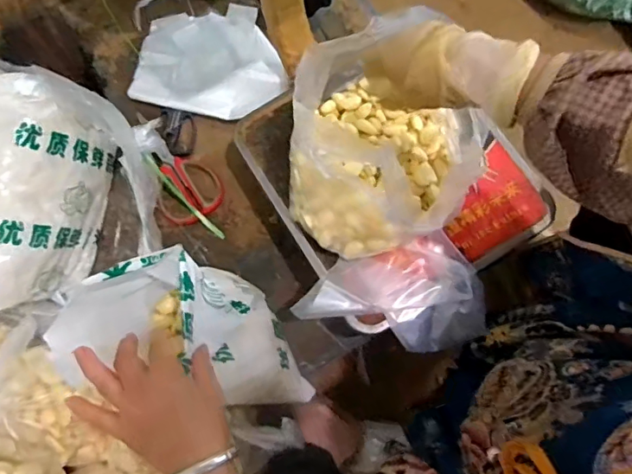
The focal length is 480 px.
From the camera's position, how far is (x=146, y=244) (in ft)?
2.088

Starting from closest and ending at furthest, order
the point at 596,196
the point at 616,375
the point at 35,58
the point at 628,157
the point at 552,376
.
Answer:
1. the point at 628,157
2. the point at 596,196
3. the point at 616,375
4. the point at 552,376
5. the point at 35,58

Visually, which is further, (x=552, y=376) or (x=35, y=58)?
(x=35, y=58)

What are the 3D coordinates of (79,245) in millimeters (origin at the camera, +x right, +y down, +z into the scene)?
(-330, 11, 667)

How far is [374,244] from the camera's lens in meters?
0.571

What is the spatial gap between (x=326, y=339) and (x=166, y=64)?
19.15 inches

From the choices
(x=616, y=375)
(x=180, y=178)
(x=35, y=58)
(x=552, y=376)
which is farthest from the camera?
(x=35, y=58)

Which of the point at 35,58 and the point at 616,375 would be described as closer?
the point at 616,375

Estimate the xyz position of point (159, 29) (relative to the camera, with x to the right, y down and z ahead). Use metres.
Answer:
(-0.252, -0.333, 0.772)

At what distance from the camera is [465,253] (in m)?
0.598

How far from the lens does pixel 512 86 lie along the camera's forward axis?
348 millimetres

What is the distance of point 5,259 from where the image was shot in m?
0.537

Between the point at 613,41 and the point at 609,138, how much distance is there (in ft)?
2.593

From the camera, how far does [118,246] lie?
27.51 inches

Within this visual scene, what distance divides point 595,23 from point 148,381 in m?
1.020

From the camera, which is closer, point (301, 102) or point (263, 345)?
point (301, 102)

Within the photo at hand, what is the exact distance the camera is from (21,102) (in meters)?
0.538

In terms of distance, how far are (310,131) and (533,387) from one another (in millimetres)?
337

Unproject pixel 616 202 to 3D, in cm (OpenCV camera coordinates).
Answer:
(21.9, -2.5, 36.0)

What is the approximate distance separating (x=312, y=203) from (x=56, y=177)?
31.6 centimetres

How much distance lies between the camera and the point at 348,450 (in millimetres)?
703

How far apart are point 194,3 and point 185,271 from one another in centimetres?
52.3

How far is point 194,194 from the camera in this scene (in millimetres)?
717
